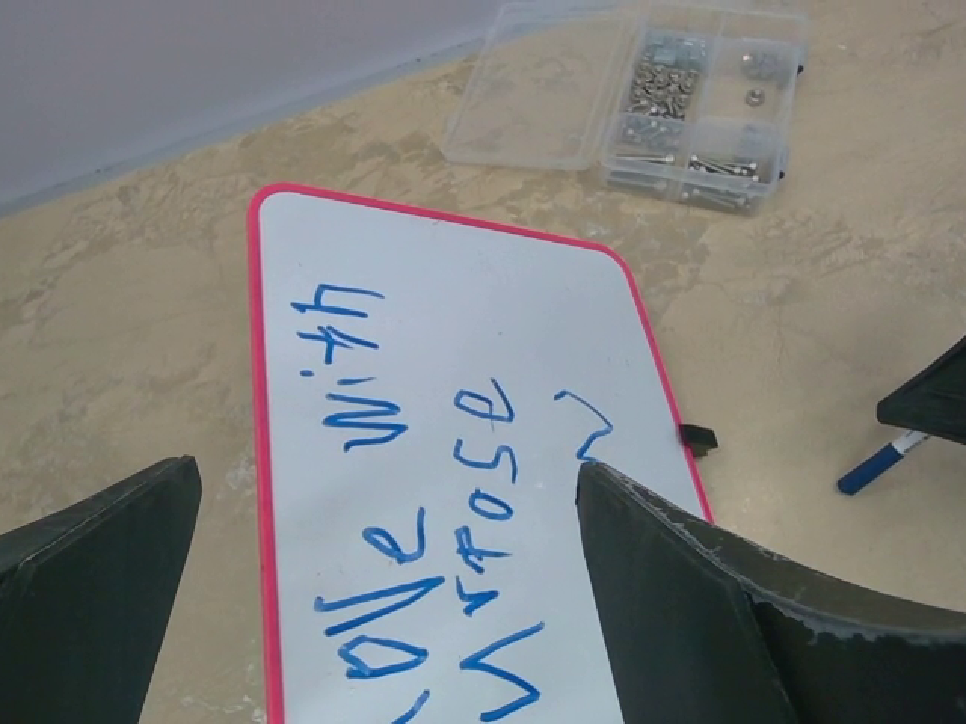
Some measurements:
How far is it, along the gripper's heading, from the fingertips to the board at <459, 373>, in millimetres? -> Around 158 mm forward.
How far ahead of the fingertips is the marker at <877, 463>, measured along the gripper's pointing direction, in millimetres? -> 146 mm along the approach axis.
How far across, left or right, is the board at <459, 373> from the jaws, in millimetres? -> Probably 31 mm to the right.
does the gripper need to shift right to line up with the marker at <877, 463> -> Yes
